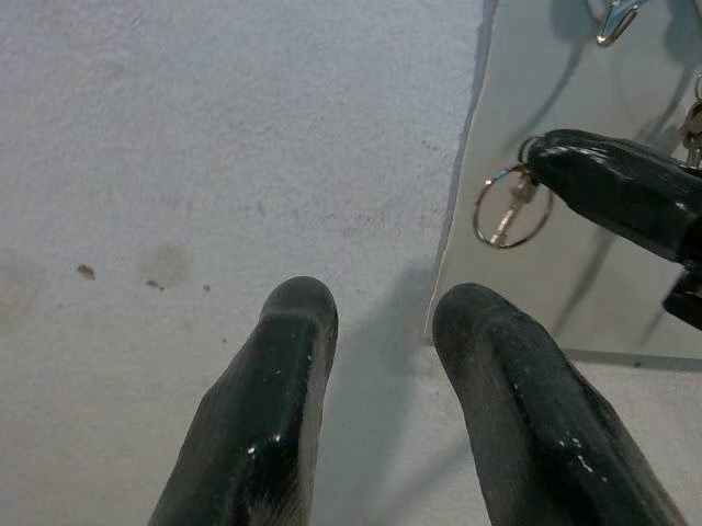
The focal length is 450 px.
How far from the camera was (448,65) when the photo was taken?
18.7 centimetres

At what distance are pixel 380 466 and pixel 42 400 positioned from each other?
0.204 meters

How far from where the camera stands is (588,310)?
0.808ft

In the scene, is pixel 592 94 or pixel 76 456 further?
pixel 76 456

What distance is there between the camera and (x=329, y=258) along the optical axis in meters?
0.225

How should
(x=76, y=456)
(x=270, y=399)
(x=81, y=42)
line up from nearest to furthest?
(x=270, y=399), (x=81, y=42), (x=76, y=456)

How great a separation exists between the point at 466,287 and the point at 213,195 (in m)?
0.150

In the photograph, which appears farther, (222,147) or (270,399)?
(222,147)

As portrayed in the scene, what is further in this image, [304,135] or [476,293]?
[304,135]

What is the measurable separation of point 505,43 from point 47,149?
203 mm

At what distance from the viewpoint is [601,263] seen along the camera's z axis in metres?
0.232

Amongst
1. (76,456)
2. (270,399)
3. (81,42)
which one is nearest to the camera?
(270,399)

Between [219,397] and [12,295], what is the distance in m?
0.223

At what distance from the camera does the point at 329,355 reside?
0.085m

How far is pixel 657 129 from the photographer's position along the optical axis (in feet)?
0.668

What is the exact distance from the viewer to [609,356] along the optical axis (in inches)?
10.29

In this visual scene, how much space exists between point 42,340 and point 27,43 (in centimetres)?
14.7

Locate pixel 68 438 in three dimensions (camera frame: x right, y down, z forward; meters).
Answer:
(-0.173, 0.106, 0.267)

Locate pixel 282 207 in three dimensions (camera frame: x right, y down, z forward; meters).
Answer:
(-0.036, -0.026, 0.214)

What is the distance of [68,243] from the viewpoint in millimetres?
216

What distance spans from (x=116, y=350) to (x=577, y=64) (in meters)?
0.266

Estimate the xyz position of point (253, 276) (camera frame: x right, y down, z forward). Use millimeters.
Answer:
(-53, 7, 228)

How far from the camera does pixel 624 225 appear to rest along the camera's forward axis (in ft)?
0.433
